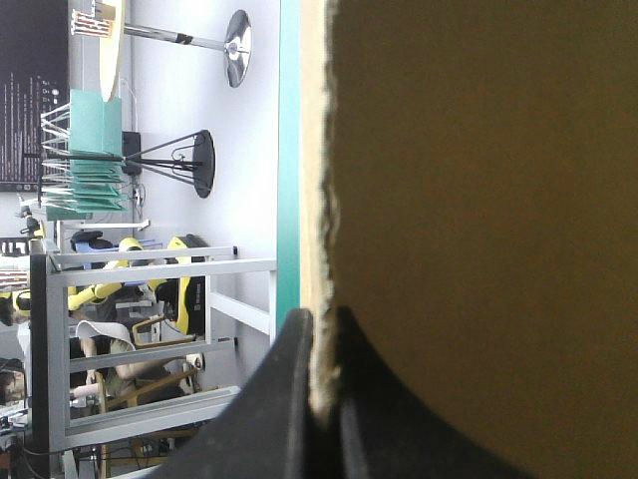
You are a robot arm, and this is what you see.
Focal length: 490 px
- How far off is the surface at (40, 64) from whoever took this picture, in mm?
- About 3669mm
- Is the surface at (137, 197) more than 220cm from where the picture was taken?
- Yes
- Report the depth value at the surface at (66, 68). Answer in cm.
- About 374.1cm
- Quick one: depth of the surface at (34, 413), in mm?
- About 1599mm
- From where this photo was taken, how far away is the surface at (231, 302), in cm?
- About 284.5cm
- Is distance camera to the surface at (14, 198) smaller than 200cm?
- No
